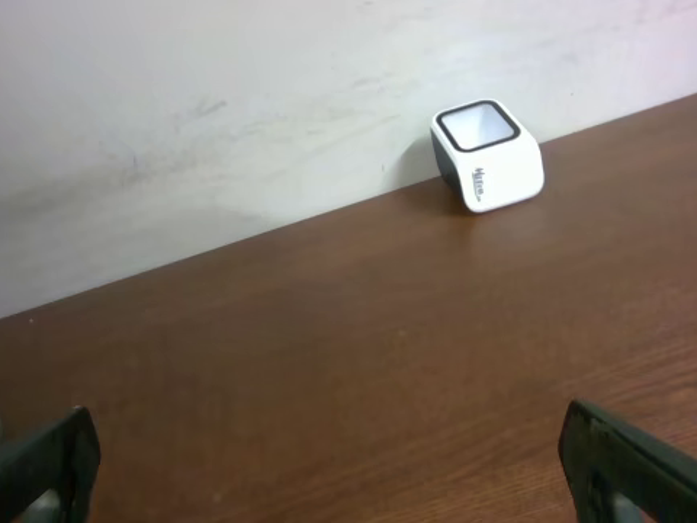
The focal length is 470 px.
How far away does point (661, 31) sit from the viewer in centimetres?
61.6

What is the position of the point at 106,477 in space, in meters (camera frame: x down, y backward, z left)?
(0.161, -0.342, 0.180)

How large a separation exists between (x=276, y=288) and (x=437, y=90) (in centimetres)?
32.3

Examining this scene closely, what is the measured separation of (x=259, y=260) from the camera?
1.893 feet

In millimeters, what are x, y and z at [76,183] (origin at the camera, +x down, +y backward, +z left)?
(-97, -573, 339)

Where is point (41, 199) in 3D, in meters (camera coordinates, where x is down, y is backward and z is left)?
(-0.077, -0.574, 0.384)

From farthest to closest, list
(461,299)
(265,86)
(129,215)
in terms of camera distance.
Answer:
(129,215)
(265,86)
(461,299)

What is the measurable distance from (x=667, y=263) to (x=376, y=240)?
0.276 metres

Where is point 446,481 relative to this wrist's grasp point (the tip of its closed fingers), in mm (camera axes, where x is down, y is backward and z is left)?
(94, -181, -61)

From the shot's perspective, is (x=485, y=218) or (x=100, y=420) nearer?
(x=100, y=420)

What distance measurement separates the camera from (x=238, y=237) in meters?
0.644

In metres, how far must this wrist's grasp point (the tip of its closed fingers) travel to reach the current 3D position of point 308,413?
0.265

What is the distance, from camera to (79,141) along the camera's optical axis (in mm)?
551

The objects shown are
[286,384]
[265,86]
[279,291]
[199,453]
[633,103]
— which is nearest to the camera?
[199,453]

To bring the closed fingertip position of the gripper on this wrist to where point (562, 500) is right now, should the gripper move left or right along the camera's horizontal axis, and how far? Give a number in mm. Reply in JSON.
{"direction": "right", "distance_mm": 117}

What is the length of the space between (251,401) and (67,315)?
0.356 metres

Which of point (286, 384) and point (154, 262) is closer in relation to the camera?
point (286, 384)

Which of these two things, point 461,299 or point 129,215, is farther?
point 129,215

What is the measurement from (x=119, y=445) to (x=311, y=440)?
6.44 inches

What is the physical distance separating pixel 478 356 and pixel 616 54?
500 mm

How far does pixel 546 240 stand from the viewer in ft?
1.499

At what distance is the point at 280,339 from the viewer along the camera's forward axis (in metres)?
0.432

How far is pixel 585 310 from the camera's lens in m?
0.366

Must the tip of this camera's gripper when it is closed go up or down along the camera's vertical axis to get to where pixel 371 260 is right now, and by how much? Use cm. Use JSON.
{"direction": "up", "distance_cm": 3.5}

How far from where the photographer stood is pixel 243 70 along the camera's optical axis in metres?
0.548

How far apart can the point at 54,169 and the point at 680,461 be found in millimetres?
653

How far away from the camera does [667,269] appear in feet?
1.250
